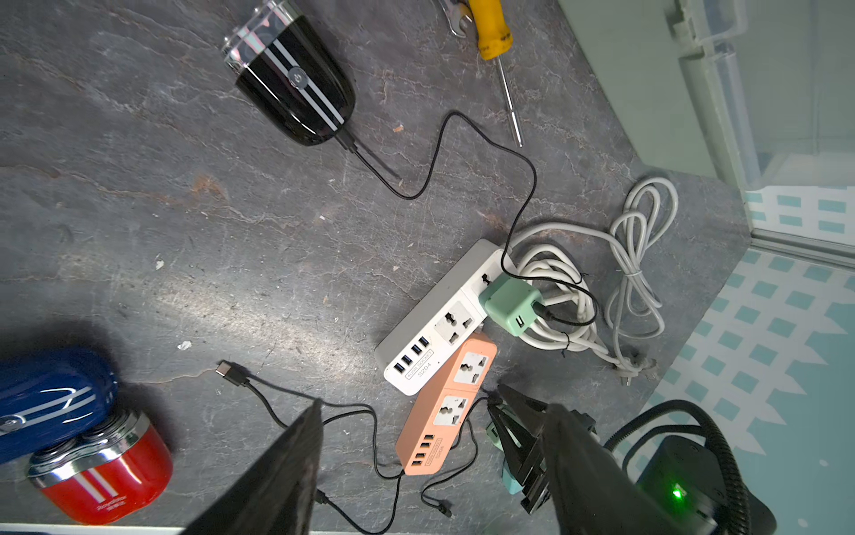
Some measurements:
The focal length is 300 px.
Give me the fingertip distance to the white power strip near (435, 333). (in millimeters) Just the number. 184
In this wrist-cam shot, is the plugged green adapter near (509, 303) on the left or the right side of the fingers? right
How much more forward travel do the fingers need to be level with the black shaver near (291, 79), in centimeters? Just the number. 13.7
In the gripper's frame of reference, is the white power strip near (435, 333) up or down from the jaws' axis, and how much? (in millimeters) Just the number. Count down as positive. 95
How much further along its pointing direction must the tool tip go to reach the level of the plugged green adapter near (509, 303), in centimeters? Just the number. 15.4
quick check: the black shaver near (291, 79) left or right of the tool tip left
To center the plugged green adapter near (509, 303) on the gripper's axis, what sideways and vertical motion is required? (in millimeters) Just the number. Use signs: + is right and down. (68, 61)
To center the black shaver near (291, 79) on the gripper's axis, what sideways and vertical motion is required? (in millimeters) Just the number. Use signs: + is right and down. (-81, -97)
